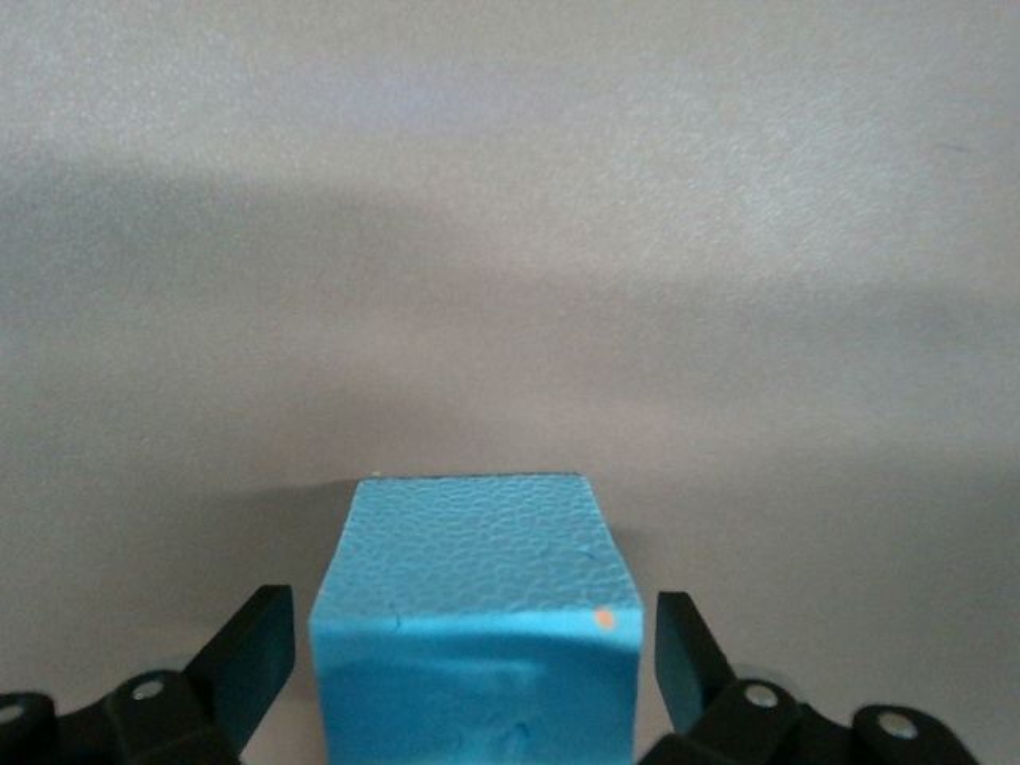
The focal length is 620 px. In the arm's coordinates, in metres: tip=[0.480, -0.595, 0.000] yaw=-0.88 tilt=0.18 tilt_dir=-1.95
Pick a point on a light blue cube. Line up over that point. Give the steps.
Light blue cube: at (475, 638)
Going straight down, the gripper lands at: (475, 606)
Error right in the picture: about 0.000 m
Error up in the picture: about 0.034 m, ignoring height (the point only appears below the landing spot because of the viewpoint)
Picture right, in the arm's axes = (cos(yaw), sin(yaw)) = (cos(-0.88), sin(-0.88)) = (0.637, -0.771)
Picture up, in the arm's axes = (-sin(yaw), cos(yaw)) = (0.771, 0.637)
Move = error right * picture right + error up * picture up = 0.000 * (0.637, -0.771) + 0.034 * (0.771, 0.637) = (0.026, 0.022) m
New position = tip + move = (0.480, -0.595) + (0.026, 0.022) = (0.506, -0.573) m
Length of the move = sqrt(0.026^2 + 0.022^2) = 0.034 m
Lined up to begin with (within 0.02 m)? 0.034 >= 0.02, so no
